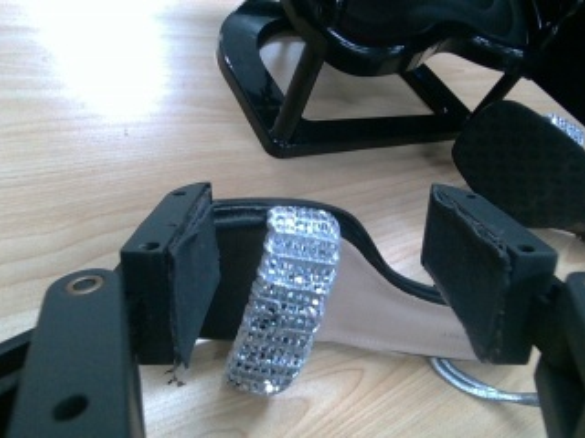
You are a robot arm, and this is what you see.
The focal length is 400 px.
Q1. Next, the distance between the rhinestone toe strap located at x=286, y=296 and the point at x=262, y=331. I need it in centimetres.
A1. ~1.9cm.

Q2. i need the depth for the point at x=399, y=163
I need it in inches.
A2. ~14.4in.

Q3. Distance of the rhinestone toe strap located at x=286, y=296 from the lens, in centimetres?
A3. ~14.8cm.

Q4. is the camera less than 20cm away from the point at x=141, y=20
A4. No.

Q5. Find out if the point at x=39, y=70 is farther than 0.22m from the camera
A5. Yes.

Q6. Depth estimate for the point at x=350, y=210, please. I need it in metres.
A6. ~0.308m.

